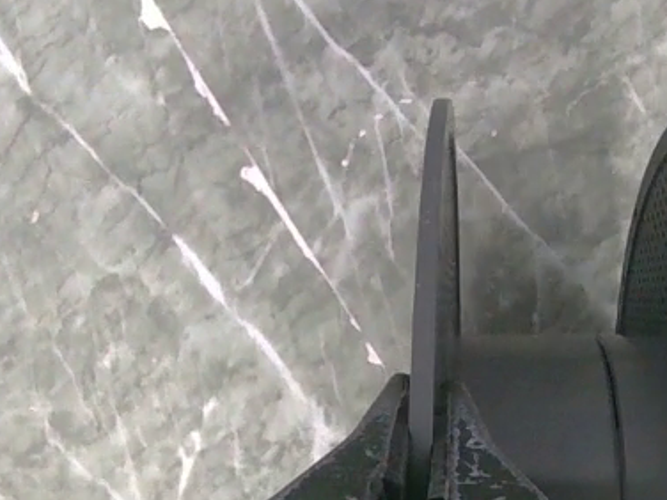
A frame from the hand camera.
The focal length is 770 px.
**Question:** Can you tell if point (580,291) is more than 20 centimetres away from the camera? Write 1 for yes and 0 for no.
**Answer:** 1

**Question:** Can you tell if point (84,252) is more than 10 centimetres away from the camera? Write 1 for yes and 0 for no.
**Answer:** 1

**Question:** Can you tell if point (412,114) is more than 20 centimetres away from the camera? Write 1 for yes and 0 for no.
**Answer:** 1

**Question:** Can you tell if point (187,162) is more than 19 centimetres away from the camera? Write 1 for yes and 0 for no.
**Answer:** 1

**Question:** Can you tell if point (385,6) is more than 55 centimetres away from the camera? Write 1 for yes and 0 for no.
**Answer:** 0

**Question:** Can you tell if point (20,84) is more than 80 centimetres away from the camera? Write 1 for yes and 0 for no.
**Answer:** 0

